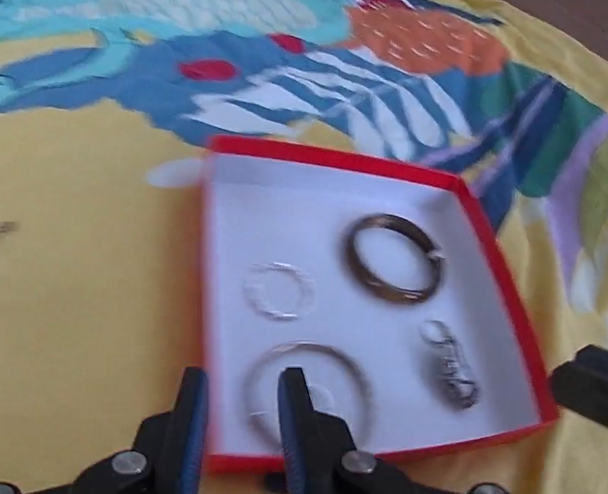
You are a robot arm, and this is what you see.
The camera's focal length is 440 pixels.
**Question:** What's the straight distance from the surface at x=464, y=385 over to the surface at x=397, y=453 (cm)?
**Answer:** ~8.5 centimeters

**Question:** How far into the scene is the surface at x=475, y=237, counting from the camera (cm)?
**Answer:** Its depth is about 31.6 centimeters.

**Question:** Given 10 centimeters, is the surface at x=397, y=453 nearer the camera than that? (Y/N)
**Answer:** N.

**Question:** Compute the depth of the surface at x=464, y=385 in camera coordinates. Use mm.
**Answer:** Roughly 245 millimeters from the viewpoint.

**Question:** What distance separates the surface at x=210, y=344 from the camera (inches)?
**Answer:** Estimated at 7.8 inches.

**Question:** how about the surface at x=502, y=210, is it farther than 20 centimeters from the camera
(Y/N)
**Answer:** Y.

